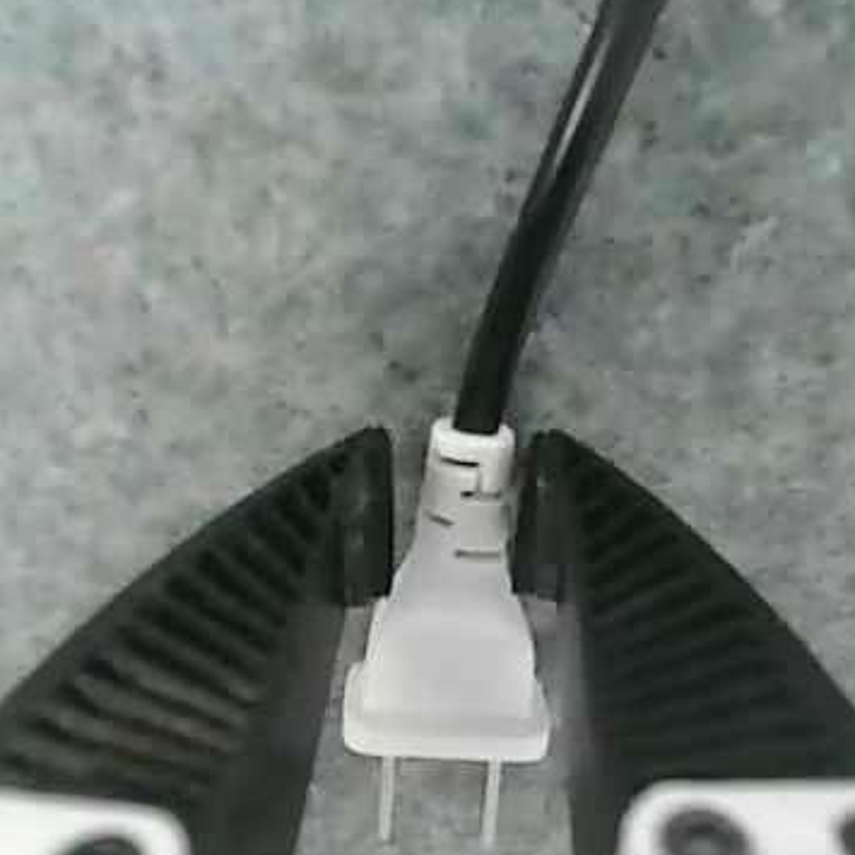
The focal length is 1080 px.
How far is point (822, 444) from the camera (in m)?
0.127
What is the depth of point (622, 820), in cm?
7.6
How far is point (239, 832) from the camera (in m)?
0.079
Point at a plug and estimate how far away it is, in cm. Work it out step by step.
Location: (441, 690)
Opposite edges: (445, 420), (445, 759)
Size in the image = 759 - 420 = 339 px
True size ≈ 3.6 cm
Distance from the camera = focal length · true size / size in the image = 1080 · 3.6 / 339 = 11.5 cm
